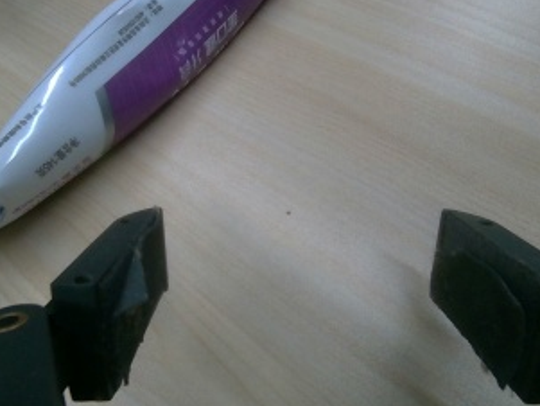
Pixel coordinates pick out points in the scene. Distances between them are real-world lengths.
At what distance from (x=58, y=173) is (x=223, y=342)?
78 mm

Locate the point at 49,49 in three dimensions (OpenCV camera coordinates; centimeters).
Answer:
(-10.6, -7.4, 18.5)

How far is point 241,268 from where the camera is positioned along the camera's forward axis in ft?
0.422

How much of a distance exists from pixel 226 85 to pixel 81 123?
6.1cm

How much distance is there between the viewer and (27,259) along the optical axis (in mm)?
139

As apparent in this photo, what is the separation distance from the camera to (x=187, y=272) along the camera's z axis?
0.427 ft

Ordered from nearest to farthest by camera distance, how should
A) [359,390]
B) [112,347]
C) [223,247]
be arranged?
[112,347]
[359,390]
[223,247]

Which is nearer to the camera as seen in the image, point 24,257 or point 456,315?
point 456,315

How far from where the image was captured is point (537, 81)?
0.146m

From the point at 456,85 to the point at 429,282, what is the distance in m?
0.078

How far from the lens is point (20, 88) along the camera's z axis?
0.578 ft

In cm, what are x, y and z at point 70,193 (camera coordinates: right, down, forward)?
(-7.7, -0.4, 14.9)

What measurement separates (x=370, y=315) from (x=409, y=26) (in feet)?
0.397

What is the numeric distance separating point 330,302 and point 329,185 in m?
0.040

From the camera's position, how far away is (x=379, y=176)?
0.449 feet

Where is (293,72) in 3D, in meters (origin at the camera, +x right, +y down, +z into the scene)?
(0.010, -0.054, 0.161)

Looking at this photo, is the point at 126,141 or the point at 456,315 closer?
the point at 456,315

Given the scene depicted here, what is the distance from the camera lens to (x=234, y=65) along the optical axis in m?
0.166

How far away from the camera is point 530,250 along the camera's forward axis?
0.235 ft

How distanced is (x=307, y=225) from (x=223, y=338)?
4.5 cm

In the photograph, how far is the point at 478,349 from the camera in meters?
0.079

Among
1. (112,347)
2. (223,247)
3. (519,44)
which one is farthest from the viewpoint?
(519,44)

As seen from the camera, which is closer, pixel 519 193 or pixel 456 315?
pixel 456 315
